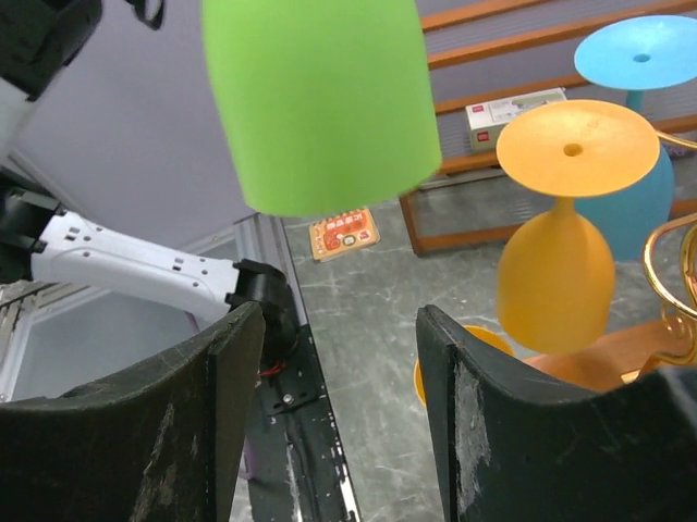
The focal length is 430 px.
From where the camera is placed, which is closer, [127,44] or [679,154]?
[127,44]

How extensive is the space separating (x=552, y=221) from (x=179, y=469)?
0.827 feet

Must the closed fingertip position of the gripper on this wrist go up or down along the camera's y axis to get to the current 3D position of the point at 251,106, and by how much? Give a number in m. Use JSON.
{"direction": "up", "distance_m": 0.064}

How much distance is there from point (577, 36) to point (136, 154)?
0.63m

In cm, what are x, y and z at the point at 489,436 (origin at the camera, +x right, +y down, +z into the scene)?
(2.2, 2.9, 6.9)

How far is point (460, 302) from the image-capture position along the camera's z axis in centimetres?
57.6

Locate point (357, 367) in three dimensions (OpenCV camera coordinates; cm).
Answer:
(0.1, 14.2, 55.8)

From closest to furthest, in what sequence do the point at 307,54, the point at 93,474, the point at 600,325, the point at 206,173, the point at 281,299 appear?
1. the point at 93,474
2. the point at 307,54
3. the point at 600,325
4. the point at 281,299
5. the point at 206,173

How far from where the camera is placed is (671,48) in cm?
25.2

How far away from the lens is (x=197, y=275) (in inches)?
18.29

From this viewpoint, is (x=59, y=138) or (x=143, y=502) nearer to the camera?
(x=143, y=502)

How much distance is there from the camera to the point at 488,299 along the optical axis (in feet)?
1.86

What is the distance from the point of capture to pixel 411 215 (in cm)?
57.5

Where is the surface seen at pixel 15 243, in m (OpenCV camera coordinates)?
(-0.315, -0.014, 0.391)

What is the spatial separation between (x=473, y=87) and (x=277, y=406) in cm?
53.6

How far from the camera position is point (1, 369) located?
73.5 cm

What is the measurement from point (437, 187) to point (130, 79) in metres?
0.49

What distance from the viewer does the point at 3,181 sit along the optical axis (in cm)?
40.1

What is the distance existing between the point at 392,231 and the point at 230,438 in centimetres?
59.4

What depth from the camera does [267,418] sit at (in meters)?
0.54

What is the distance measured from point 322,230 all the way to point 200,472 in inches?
25.35

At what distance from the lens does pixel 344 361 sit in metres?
0.57

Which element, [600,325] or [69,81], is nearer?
[600,325]

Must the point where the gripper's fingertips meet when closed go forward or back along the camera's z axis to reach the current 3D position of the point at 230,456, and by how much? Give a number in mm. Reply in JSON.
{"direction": "back", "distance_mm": 42}

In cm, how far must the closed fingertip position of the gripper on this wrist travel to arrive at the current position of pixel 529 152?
14.1

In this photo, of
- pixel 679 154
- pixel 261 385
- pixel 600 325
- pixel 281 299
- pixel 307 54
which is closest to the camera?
pixel 307 54

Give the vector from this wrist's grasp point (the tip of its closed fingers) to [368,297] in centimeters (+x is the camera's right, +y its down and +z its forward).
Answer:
(2.0, 4.0, 47.2)
